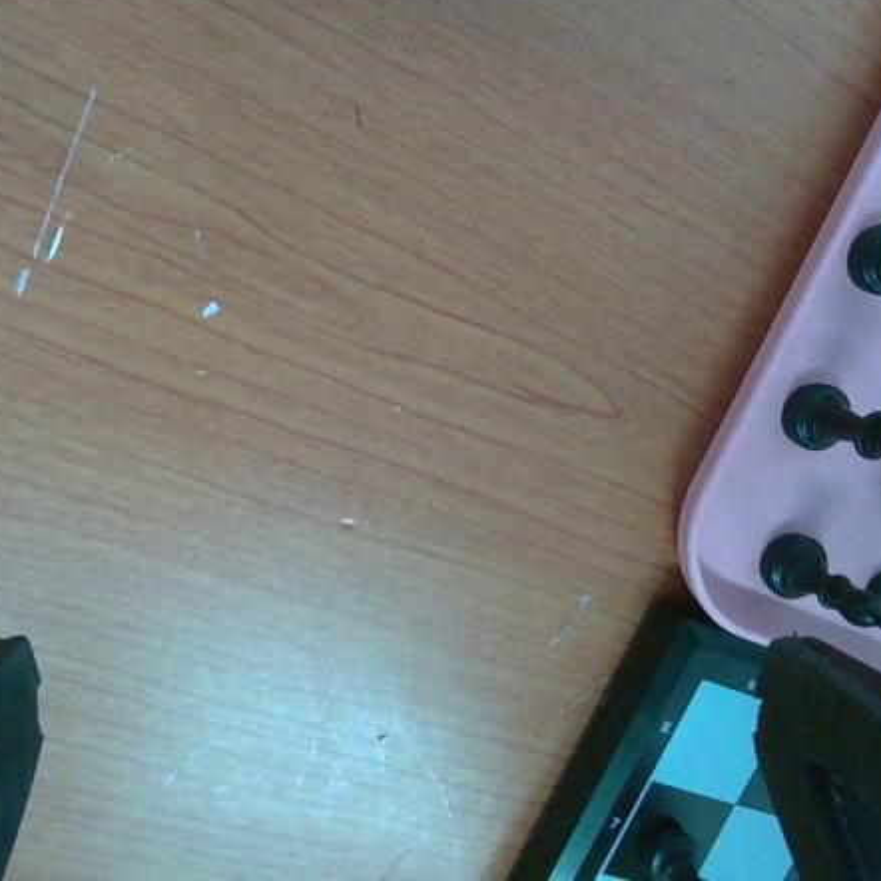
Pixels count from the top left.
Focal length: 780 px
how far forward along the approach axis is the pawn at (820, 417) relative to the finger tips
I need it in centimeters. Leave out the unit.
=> 11.4
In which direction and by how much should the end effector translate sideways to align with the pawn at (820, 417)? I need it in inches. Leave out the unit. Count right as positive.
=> 4.4
